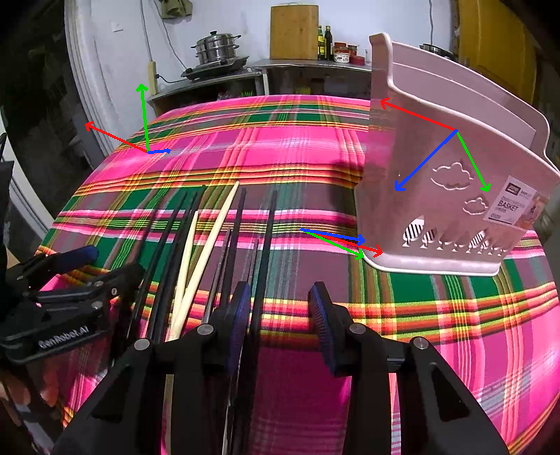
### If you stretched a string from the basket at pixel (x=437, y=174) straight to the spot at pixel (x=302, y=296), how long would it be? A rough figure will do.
10 cm.

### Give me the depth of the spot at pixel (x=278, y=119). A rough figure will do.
31 cm.

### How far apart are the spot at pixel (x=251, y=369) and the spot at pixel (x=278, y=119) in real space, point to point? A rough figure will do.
33 cm.

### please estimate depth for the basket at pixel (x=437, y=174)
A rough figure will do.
8 cm.

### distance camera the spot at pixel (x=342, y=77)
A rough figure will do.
108 cm.

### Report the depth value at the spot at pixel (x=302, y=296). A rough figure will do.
13 cm.

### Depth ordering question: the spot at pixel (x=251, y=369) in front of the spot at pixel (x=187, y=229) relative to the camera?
Yep.

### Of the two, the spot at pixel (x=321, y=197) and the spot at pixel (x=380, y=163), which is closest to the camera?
The spot at pixel (x=380, y=163).

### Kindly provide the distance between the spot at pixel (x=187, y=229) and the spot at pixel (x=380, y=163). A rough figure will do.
16 cm.

